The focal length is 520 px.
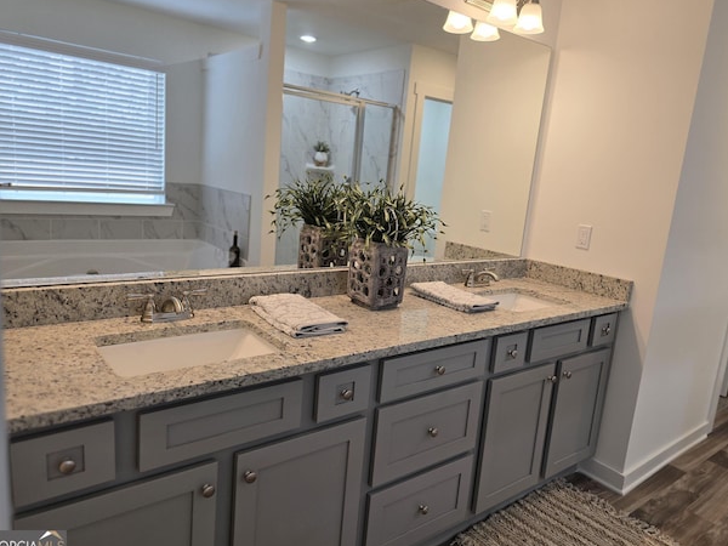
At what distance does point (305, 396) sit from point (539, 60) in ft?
6.79

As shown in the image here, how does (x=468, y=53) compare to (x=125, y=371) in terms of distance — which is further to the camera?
(x=468, y=53)

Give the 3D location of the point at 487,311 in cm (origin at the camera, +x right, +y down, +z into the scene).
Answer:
(48, 15, 203)

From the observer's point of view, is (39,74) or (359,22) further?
(359,22)

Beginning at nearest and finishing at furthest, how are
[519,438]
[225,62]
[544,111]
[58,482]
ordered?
1. [58,482]
2. [225,62]
3. [519,438]
4. [544,111]

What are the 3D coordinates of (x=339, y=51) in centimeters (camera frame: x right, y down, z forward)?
(-9, -83, 195)

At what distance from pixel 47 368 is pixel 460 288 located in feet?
5.60

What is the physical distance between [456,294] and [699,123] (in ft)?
4.14

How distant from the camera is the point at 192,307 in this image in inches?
67.2

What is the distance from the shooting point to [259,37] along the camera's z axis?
5.75ft

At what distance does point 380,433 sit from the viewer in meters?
1.59

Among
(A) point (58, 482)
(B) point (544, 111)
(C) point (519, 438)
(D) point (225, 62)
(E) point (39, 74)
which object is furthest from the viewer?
(B) point (544, 111)

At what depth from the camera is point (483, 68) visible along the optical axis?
249 centimetres

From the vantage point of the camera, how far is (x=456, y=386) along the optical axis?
179 centimetres

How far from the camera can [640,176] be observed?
230cm

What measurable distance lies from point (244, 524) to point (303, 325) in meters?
0.54

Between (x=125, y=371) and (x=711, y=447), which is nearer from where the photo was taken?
(x=125, y=371)

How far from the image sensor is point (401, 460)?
5.52 ft

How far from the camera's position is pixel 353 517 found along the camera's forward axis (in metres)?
1.59

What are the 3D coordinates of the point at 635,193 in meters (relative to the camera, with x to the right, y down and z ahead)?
(1.21, -0.35, 2.32)

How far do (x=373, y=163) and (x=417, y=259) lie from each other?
496 mm

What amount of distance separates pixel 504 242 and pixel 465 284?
43cm

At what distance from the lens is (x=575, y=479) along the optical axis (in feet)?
8.27
